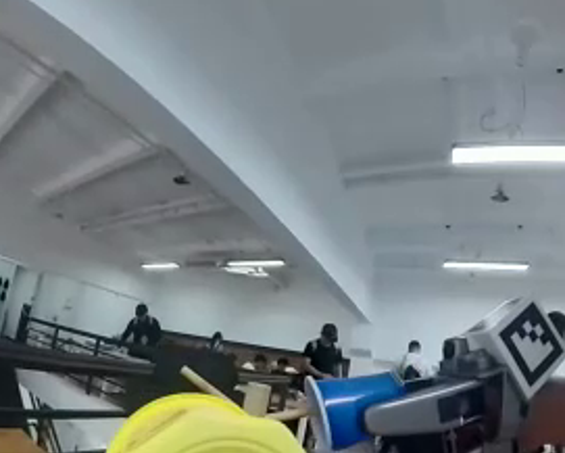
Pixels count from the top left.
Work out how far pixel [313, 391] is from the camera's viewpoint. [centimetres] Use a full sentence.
Pixel [313, 391] appears at a camera distance of 24.6 centimetres.
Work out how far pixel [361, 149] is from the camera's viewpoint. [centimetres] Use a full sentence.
Pixel [361, 149] appears at a camera distance of 372.0 centimetres.
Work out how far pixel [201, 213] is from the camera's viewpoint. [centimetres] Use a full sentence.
Pixel [201, 213] appears at a camera distance of 560.3 centimetres.
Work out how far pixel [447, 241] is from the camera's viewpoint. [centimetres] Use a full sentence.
Pixel [447, 241] appears at a camera distance of 493.0 centimetres.
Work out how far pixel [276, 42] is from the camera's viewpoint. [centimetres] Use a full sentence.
Pixel [276, 42] appears at a camera distance of 267.9 centimetres.
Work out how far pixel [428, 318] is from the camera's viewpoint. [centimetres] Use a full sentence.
Pixel [428, 318] appears at a camera distance of 516.5 centimetres.
